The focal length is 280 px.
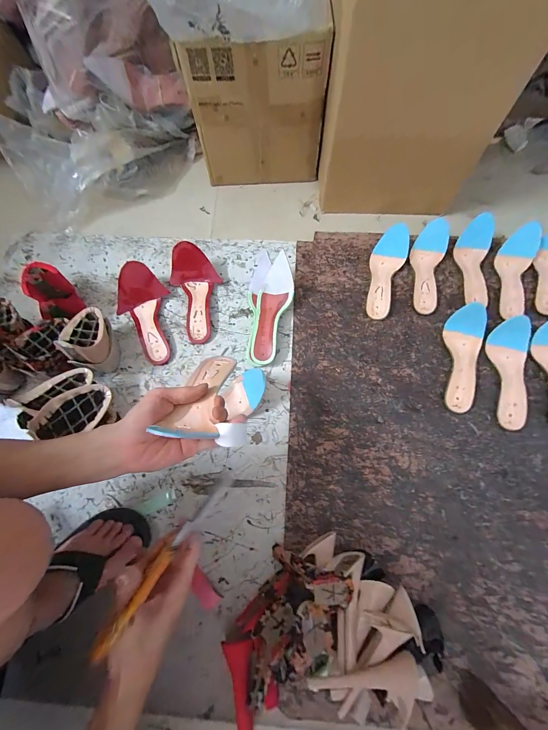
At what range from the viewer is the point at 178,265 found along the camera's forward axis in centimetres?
64.6

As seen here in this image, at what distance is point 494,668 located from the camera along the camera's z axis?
0.428m

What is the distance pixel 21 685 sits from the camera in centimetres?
44.4

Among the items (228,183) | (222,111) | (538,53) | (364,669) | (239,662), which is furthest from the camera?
(228,183)

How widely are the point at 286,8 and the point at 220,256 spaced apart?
0.420 meters

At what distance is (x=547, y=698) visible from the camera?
41.5 centimetres

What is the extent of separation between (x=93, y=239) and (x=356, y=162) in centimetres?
69.5

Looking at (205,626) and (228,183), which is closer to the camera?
(205,626)

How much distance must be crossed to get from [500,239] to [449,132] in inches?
11.16

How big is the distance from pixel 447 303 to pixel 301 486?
0.515 m

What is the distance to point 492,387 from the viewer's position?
57.5cm

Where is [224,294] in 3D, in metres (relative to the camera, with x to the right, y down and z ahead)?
(-0.117, -0.166, 0.665)

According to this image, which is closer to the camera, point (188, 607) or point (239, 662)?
point (239, 662)

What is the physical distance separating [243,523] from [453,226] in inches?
34.05

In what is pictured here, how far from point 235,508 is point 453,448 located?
1.390ft

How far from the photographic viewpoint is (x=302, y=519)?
19.86 inches

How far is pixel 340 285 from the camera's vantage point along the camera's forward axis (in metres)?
0.664

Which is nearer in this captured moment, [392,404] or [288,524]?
[288,524]

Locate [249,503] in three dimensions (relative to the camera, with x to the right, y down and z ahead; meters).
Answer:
(-0.044, 0.253, 0.516)

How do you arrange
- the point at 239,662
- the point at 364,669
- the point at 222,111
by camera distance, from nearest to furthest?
1. the point at 364,669
2. the point at 239,662
3. the point at 222,111

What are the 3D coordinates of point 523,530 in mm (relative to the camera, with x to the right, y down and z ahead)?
(428, 285, 486)

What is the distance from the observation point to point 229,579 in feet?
1.579

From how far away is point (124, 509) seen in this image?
512mm
